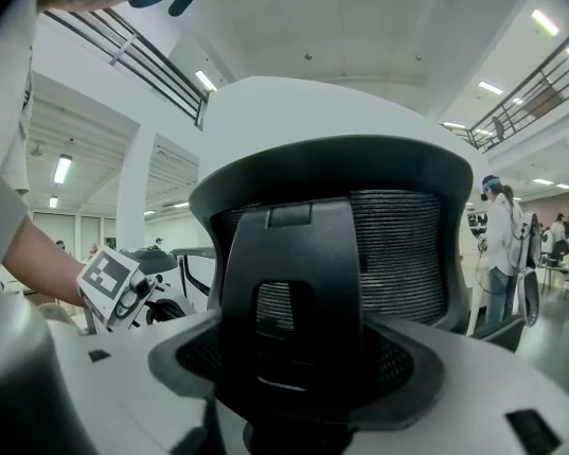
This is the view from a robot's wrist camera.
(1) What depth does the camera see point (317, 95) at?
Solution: 5.4 ft
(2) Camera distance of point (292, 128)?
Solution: 5.5 ft
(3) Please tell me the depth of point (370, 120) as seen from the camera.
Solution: 4.8 ft
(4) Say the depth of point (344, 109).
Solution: 5.1 ft
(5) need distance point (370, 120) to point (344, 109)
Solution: 1.0 ft
